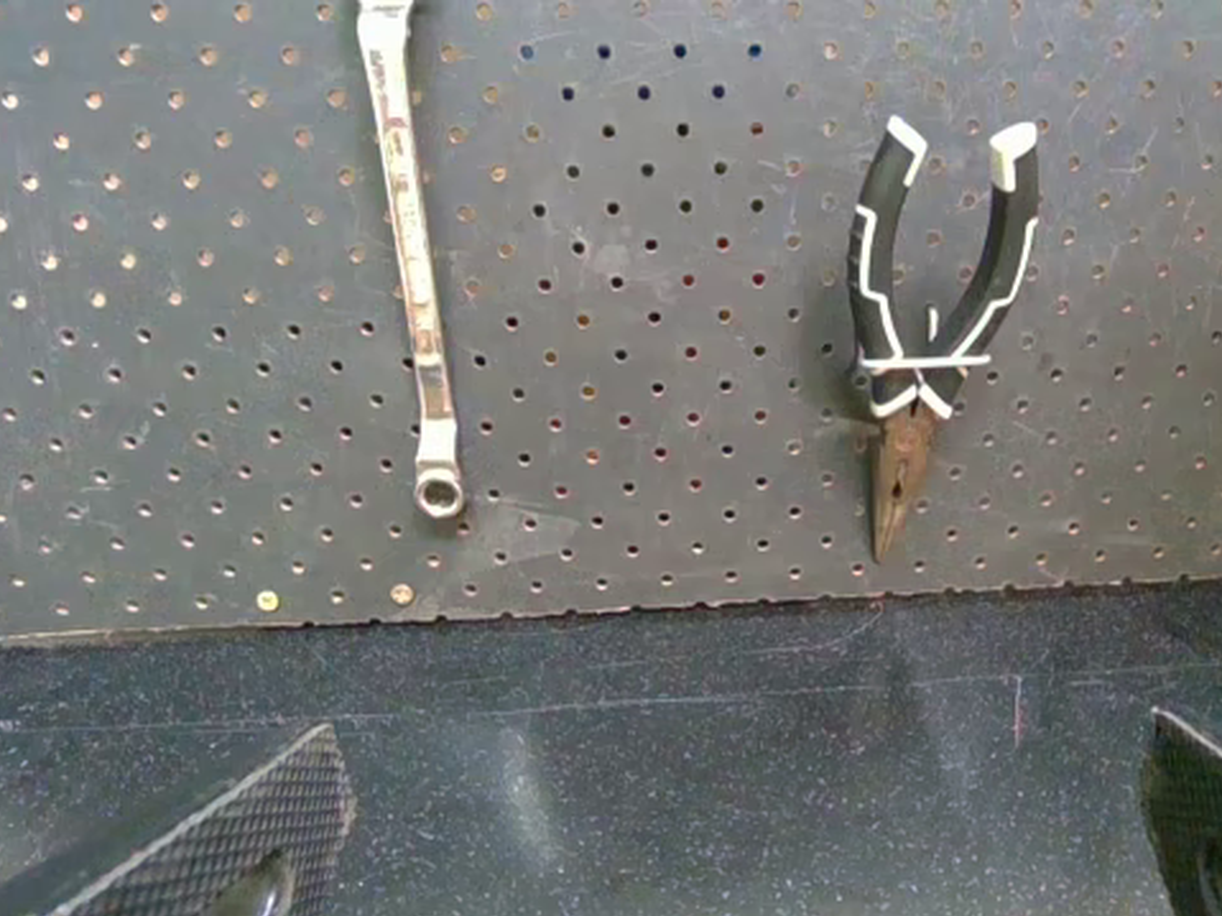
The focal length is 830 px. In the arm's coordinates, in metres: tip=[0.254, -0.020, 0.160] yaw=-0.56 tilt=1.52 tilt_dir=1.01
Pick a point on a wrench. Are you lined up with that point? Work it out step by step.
Wrench: pixel (412, 256)
Going straight down, the gripper lands: below the picture
Offset right in the picture ~ -0.122 m
Offset up in the picture ~ 0.208 m
Picture right, in the arm's axes = (cos(yaw), sin(yaw)) = (cos(-0.56), sin(-0.56)) = (0.847, -0.531)
Picture up, in the arm's axes = (-sin(yaw), cos(yaw)) = (0.531, 0.847)
Move = offset right * picture right + offset up * picture up = -0.122 * (0.847, -0.531) + 0.208 * (0.531, 0.847) = (0.007, 0.241) m
New position = tip + move = (0.254, -0.020) + (0.007, 0.241) = (0.261, 0.221) m
Distance to move = sqrt(0.007**2 + 0.241**2) = 0.241 m
Lined up (within 0.02 m)? 0.241 >= 0.02, so no
